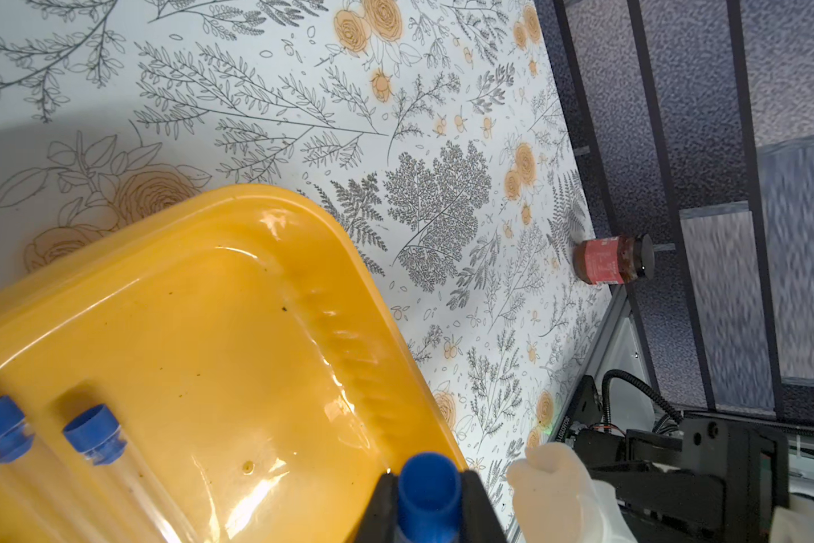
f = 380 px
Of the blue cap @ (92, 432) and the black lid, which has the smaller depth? The blue cap.
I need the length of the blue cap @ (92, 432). 2.2 cm.
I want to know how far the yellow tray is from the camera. 19.7 cm.
